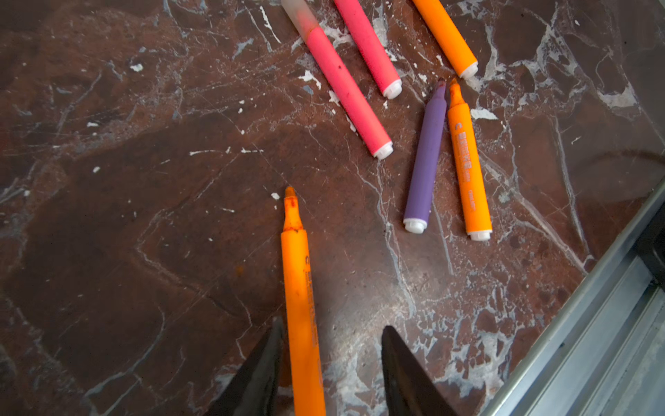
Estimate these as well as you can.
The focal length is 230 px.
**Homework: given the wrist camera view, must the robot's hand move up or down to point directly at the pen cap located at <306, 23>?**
up

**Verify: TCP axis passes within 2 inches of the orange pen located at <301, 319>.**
Yes

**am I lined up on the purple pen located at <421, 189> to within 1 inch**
No

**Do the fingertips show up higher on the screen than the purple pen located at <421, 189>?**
No

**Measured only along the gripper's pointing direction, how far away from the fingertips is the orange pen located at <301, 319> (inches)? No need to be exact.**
1

